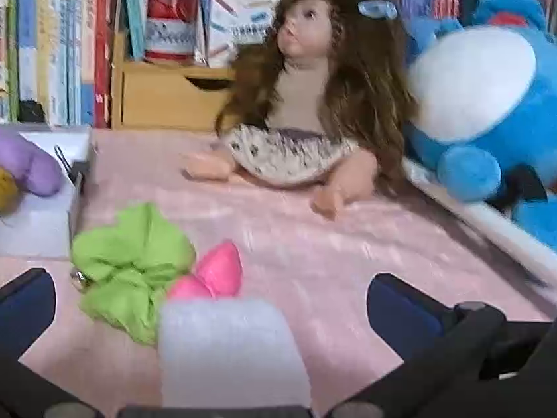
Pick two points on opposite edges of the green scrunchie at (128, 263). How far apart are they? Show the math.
Real size ≈ 7.1 cm
Opposite edges: (100, 320), (156, 205)
Size in the image = √((156 - 100)² + (320 - 205)²) = 128 px
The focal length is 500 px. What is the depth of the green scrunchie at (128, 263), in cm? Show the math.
Depth = focal length · real size / size in the image = 500 · 7.1 / 128 = 27.7 cm
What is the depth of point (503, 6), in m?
0.45
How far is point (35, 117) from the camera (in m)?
0.66
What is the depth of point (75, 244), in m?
0.25
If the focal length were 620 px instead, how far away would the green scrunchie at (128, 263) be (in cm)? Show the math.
Depth = focal length · real size / size in the image = 620 · 7.1 / 128 = 34.4 cm
